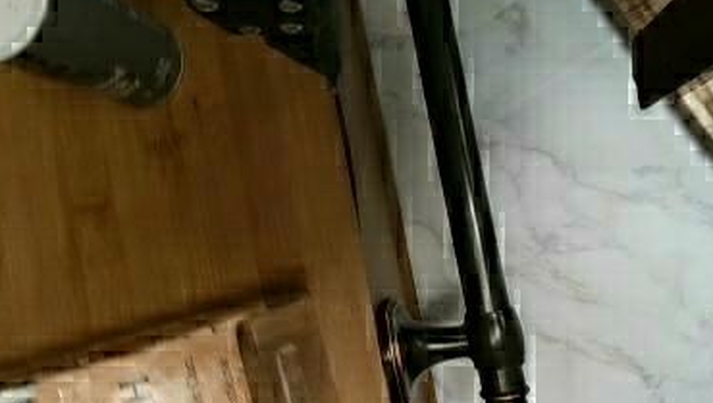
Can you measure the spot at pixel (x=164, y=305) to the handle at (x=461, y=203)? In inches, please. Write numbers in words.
Six inches.
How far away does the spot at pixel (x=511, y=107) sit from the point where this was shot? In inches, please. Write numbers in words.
Fifteen inches.
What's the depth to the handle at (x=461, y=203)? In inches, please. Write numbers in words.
Twelve inches.
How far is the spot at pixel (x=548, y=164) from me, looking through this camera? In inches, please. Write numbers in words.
Fourteen inches.
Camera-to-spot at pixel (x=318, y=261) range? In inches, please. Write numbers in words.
Ten inches.
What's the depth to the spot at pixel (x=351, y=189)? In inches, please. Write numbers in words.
Ten inches.
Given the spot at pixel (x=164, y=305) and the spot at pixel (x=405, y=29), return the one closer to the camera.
The spot at pixel (x=164, y=305).
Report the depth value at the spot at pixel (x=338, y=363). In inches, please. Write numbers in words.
Ten inches.
